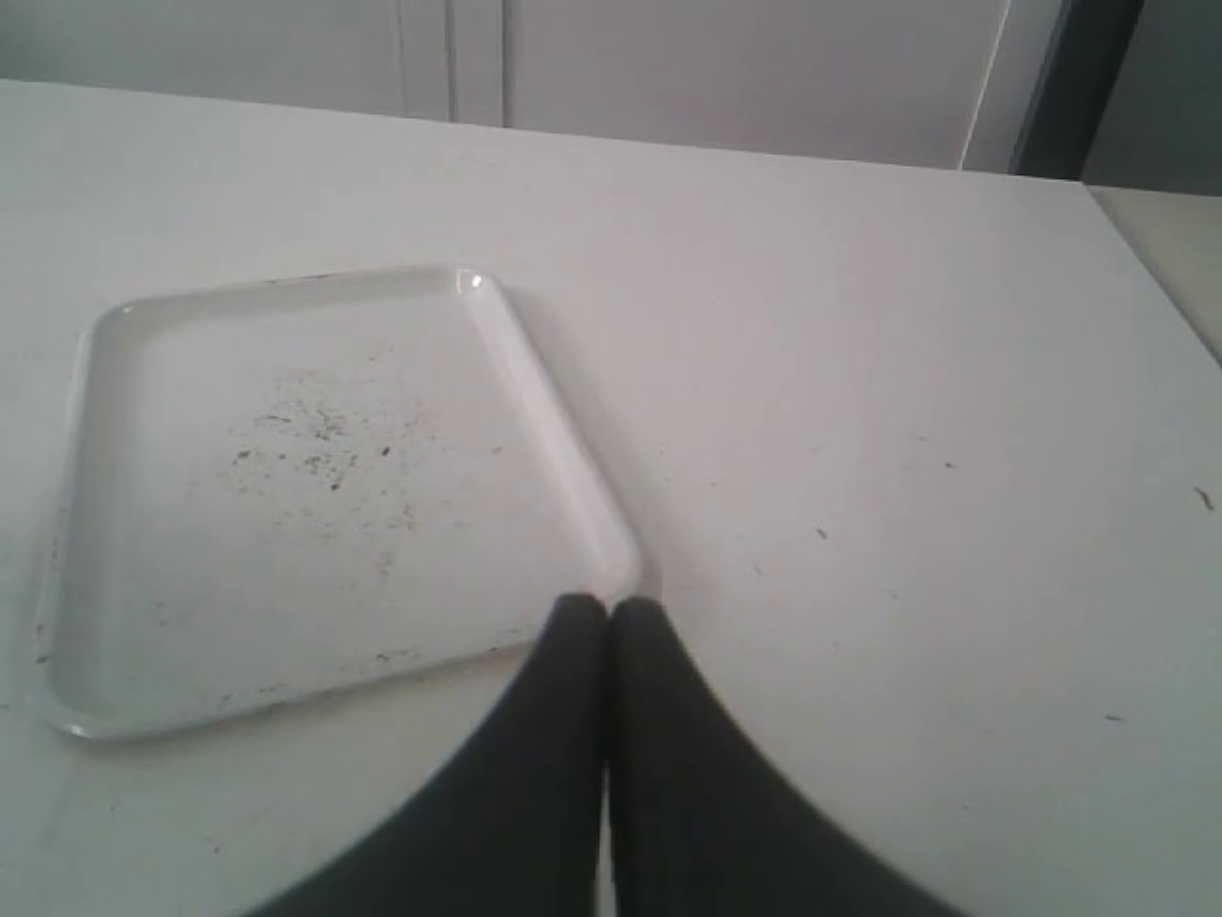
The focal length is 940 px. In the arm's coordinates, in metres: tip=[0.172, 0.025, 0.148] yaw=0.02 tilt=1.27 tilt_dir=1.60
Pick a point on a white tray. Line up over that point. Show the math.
White tray: pixel (333, 488)
Where the gripper would land: below the image
Error right in the image: about -0.109 m
Error up in the image: about 0.206 m
Image right, in the arm's axes = (cos(yaw), sin(yaw)) = (cos(0.02), sin(0.02)) = (1.000, 0.020)
Image up, in the arm's axes = (-sin(yaw), cos(yaw)) = (-0.020, 1.000)
Move = error right * image right + error up * image up = -0.109 * (1.000, 0.020) + 0.206 * (-0.020, 1.000) = (-0.113, 0.204) m
Target = tip + move = (0.172, 0.025) + (-0.113, 0.204) = (0.059, 0.229) m
Length of the move = sqrt((-0.113)^2 + 0.204^2) = 0.233 m
Lined up already (within 0.02 m)? 0.233 >= 0.02, so no
